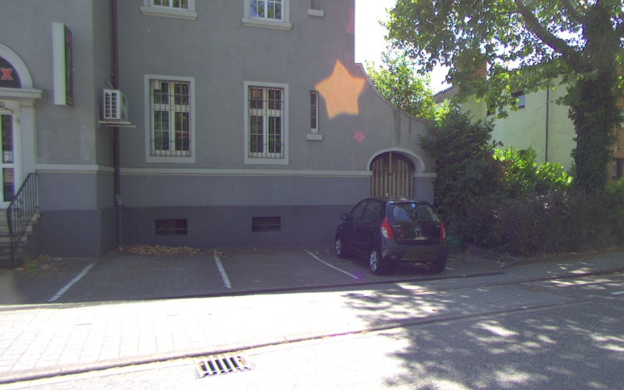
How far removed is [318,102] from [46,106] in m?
6.53

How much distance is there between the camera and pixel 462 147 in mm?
12964

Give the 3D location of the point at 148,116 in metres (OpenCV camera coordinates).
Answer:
(-4.28, -1.99, 12.01)

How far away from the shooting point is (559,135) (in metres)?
18.4

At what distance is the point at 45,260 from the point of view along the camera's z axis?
9.47 metres

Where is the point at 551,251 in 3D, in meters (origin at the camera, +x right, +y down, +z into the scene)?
(5.99, 1.36, 10.31)

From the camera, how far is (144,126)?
1183 cm

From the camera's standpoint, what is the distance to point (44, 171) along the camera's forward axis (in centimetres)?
1005

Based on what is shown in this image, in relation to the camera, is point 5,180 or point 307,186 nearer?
point 5,180

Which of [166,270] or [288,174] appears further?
[288,174]

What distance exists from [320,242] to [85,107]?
6.58 m

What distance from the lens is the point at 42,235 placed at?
32.8 ft

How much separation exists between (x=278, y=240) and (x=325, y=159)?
264 centimetres

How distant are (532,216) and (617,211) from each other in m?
3.95

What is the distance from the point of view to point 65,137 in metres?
10.1

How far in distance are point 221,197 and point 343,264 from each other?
427cm

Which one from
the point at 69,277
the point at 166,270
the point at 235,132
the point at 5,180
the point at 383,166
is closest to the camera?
the point at 69,277

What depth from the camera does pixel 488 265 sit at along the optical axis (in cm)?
935

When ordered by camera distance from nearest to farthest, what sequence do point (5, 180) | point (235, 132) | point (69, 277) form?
point (69, 277) < point (5, 180) < point (235, 132)

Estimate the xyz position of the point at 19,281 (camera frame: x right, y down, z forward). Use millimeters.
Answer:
(-4829, 1389, 7747)

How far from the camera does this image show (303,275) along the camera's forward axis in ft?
27.2

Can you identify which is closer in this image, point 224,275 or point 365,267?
point 224,275

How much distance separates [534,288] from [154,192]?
9.40m
